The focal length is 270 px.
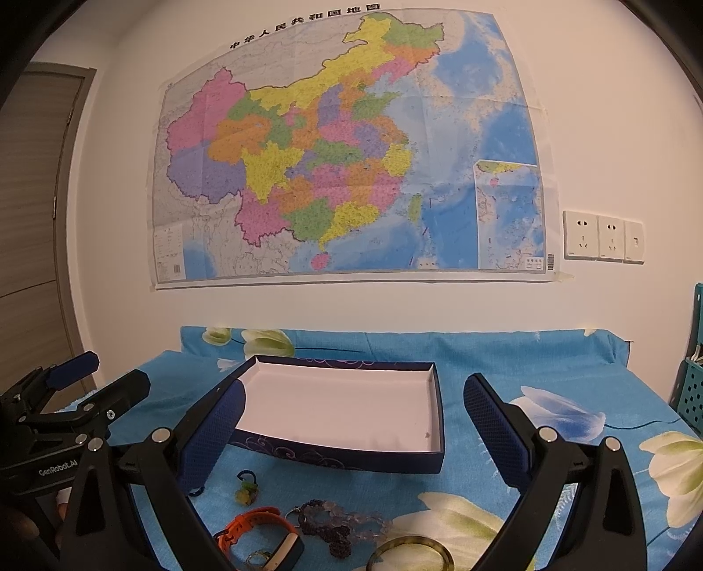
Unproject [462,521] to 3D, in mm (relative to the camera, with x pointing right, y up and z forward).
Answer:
(89, -176, 152)

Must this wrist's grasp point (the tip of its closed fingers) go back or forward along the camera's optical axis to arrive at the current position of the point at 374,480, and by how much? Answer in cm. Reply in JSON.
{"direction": "forward", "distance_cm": 8.5}

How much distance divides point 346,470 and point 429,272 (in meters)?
0.33

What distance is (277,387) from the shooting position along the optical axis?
1.274ft

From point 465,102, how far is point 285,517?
24.52 inches

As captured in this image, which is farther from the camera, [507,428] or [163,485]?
[507,428]

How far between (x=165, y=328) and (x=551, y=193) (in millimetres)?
960

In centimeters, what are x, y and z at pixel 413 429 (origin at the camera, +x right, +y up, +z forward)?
(7.0, -14.5, 28.3)

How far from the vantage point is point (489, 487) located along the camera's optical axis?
180 millimetres

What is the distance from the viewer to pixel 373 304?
0.48 meters

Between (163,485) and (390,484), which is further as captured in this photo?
(390,484)

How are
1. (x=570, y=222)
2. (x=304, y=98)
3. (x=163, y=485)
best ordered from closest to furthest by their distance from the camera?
(x=163, y=485)
(x=570, y=222)
(x=304, y=98)

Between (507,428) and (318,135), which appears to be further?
(318,135)

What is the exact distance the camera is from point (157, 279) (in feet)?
1.95

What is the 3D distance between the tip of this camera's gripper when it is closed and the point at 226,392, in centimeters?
6.4

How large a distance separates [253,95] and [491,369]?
720 millimetres

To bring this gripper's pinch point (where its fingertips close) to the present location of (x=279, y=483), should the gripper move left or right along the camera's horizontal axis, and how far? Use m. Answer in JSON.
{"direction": "left", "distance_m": 0.072}

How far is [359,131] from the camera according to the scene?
0.40 metres

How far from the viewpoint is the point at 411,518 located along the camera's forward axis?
6.52 inches

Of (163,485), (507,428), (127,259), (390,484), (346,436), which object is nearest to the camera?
(163,485)

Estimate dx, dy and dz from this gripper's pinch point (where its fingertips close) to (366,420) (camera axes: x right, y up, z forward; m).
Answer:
(0.015, -0.105, 0.178)

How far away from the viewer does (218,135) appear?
0.46 meters

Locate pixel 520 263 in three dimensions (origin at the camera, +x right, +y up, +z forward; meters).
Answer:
(0.291, 0.070, 0.399)

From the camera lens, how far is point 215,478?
0.21 m

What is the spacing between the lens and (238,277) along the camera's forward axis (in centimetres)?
52.7

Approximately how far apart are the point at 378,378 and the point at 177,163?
0.68m

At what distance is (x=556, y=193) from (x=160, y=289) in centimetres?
93.9
